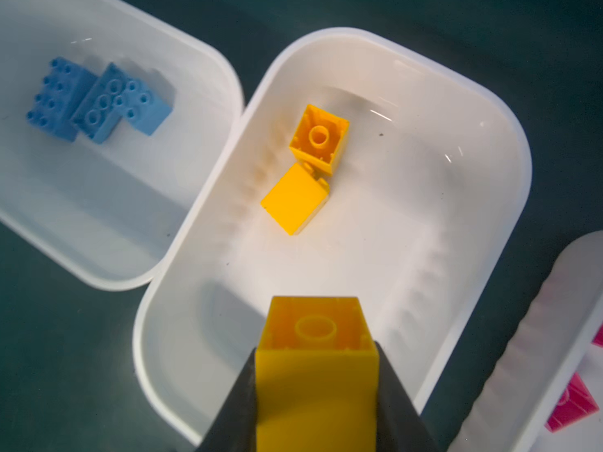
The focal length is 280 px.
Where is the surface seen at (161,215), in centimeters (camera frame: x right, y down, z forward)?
(-12.2, -1.0, 24.5)

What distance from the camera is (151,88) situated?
0.823 ft

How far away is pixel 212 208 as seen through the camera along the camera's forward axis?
17.5 cm

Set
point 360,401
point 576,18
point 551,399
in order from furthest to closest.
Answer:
point 576,18 > point 551,399 > point 360,401

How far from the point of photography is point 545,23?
0.20 metres

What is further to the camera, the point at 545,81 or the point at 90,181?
the point at 90,181

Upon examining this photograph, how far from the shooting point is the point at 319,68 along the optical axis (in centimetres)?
17.5

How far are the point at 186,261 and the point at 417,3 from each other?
0.850ft

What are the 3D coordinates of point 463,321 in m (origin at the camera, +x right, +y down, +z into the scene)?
(0.086, 0.047, 0.148)

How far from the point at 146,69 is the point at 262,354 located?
0.917ft

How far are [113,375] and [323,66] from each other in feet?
0.95

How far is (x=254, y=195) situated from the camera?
210mm

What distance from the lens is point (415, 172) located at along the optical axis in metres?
0.21

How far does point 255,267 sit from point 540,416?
0.19 metres

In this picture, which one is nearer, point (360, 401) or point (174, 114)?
point (360, 401)

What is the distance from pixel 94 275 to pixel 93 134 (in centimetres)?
13.7

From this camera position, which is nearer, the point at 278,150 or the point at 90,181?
the point at 278,150

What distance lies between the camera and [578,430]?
0.623 ft

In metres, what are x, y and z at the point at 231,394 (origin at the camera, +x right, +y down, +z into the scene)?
(-0.018, 0.040, 0.074)

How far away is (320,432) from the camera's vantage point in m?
0.08

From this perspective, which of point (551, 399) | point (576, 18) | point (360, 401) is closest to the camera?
point (360, 401)

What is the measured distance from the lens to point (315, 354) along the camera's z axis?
7.4cm
